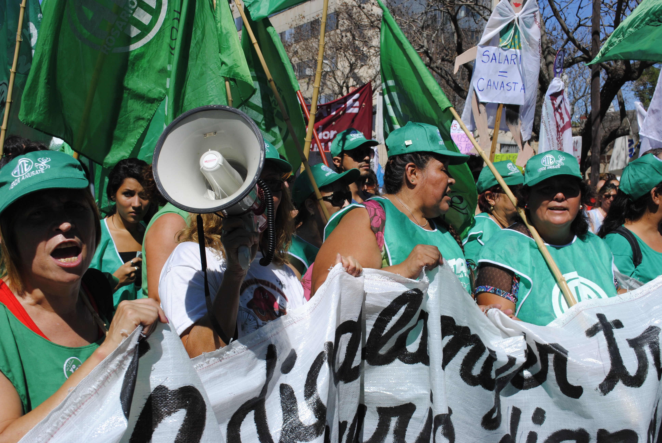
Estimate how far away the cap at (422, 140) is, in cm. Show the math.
Endpoints: (386, 144), (468, 155)
Actual span ≈ 23.8 cm
Span in the image = √((468 − 386)² + (155 − 144)²) = 83 px
Focal length ≈ 830 px
Depth = focal length × actual span ÷ span in the image = 830 × 23.8 ÷ 83 = 238.0 cm
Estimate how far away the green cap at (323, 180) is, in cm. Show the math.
Endpoints: (293, 201), (358, 169)
Actual span ≈ 24.8 cm
Span in the image = √((358 − 293)² + (201 − 169)²) = 72 px
Depth = focal length × actual span ÷ span in the image = 830 × 24.8 ÷ 72 = 285.9 cm
